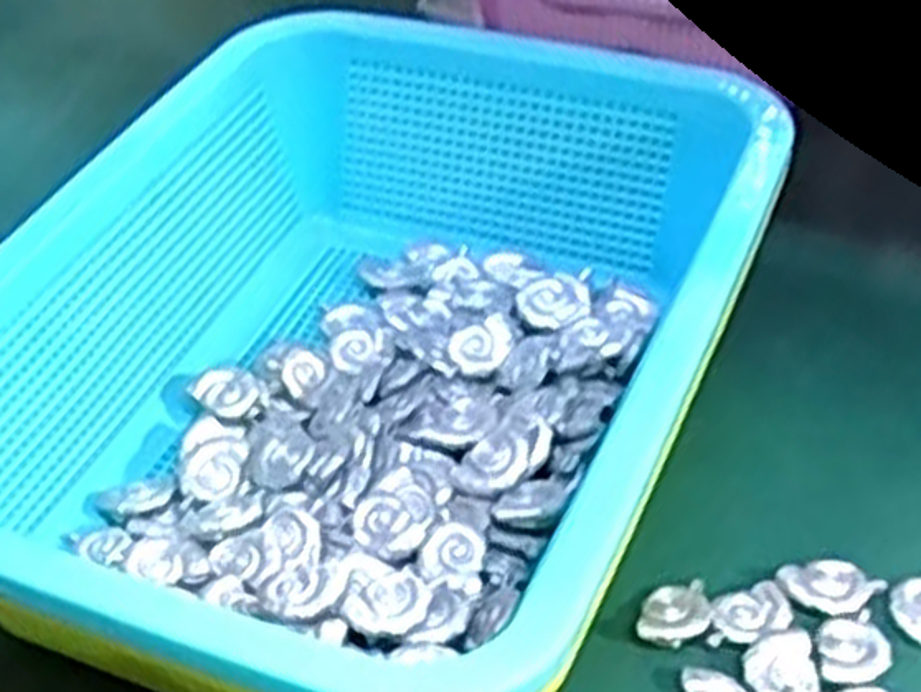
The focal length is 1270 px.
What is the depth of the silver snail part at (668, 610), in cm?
35.9
